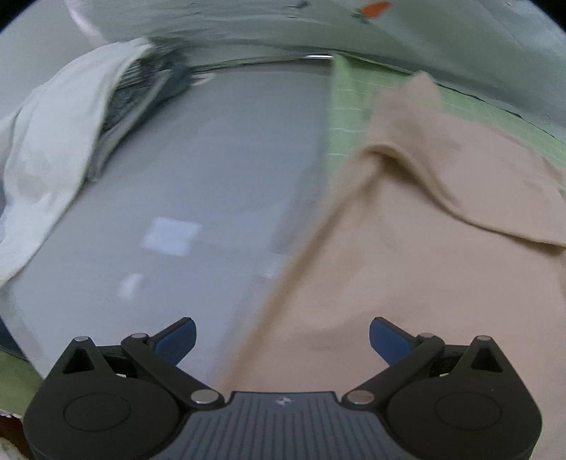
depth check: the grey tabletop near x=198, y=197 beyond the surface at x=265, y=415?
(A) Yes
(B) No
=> A
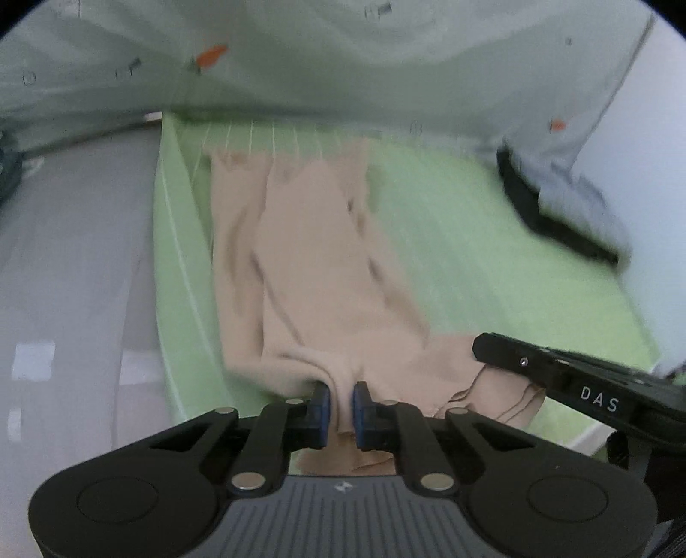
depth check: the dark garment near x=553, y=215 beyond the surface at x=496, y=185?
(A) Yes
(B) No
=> B
